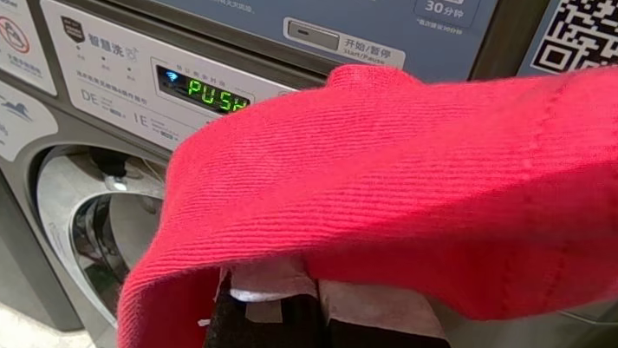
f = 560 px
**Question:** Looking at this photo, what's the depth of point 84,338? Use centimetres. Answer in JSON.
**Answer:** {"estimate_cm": 119.8}

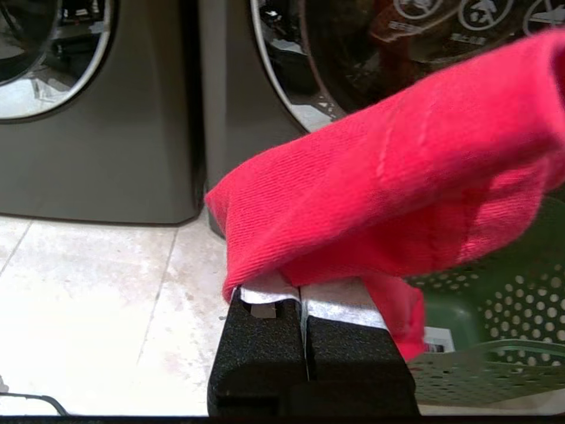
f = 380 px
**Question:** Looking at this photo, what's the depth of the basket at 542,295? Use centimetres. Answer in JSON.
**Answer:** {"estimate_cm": 65.6}

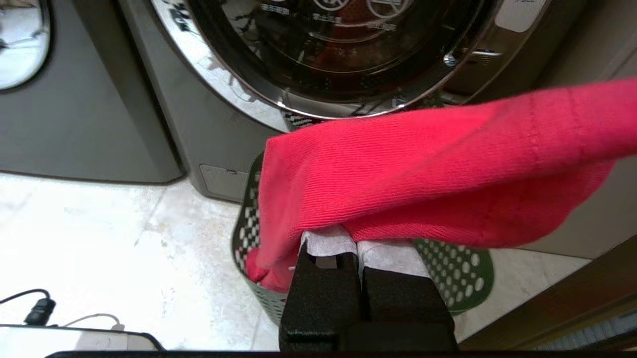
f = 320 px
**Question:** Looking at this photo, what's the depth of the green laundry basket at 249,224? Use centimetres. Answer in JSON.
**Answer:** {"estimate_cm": 55.0}

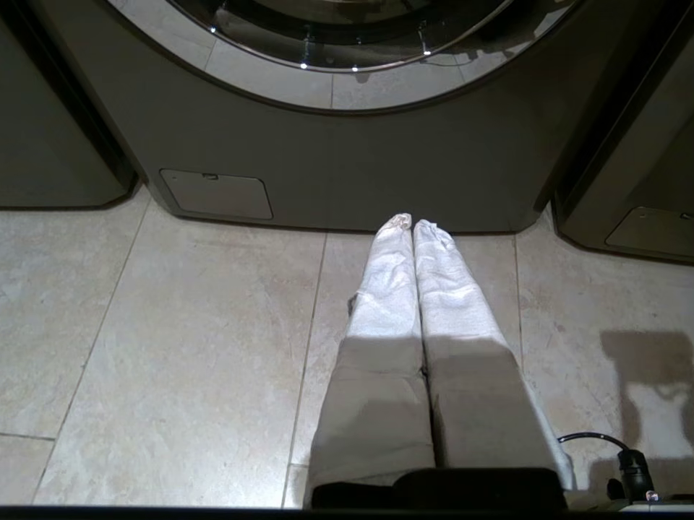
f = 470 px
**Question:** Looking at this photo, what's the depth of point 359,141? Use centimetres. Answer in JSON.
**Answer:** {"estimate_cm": 62.7}

